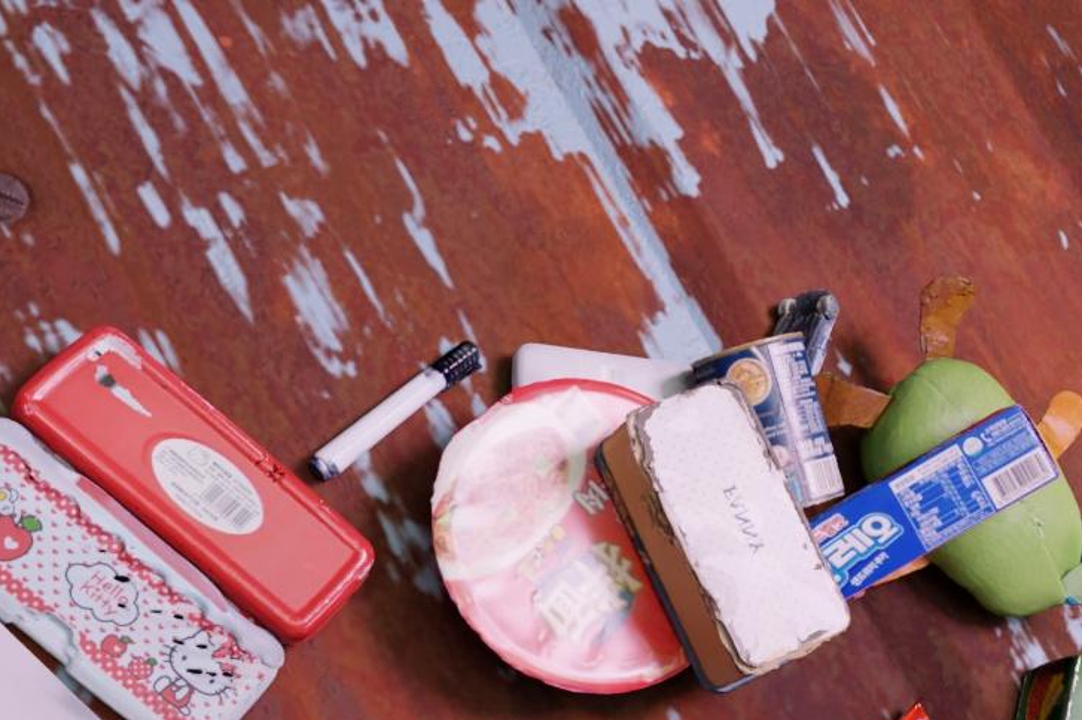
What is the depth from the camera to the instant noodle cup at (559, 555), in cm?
82.1
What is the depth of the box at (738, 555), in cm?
79.5
